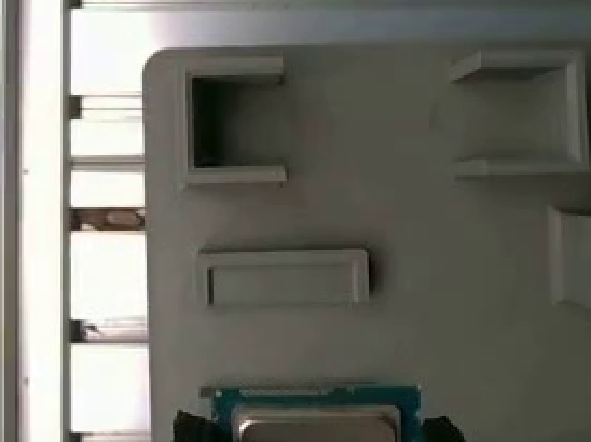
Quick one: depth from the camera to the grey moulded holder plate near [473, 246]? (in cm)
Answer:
About 30.2cm
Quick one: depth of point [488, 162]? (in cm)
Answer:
About 26.7cm
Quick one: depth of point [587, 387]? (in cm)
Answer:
About 30.9cm
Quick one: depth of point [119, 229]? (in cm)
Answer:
About 30.3cm
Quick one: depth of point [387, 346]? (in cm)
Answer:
About 30.3cm
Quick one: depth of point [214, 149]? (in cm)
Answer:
About 29.5cm
